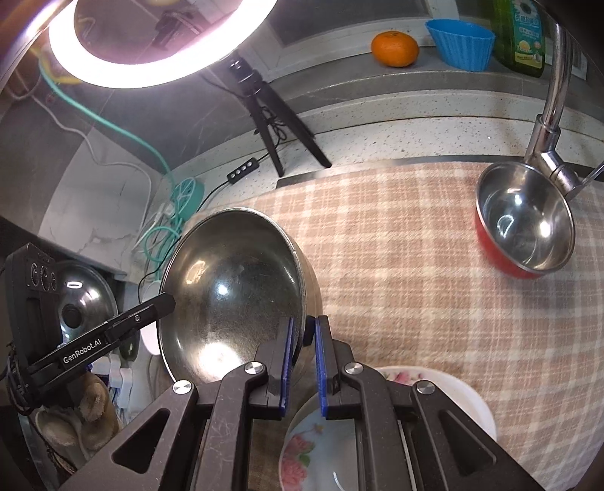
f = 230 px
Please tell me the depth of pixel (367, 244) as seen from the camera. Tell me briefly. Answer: Pixel (367, 244) is at a depth of 9.4 in.
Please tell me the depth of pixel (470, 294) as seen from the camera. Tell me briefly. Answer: Pixel (470, 294) is at a depth of 6.9 in.
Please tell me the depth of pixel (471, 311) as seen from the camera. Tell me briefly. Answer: Pixel (471, 311) is at a depth of 6.7 in.
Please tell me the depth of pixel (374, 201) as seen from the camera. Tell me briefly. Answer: Pixel (374, 201) is at a depth of 10.0 in.
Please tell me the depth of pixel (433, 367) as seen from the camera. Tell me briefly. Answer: Pixel (433, 367) is at a depth of 6.7 in.
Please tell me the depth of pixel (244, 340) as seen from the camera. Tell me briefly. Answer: Pixel (244, 340) is at a depth of 6.5 in.
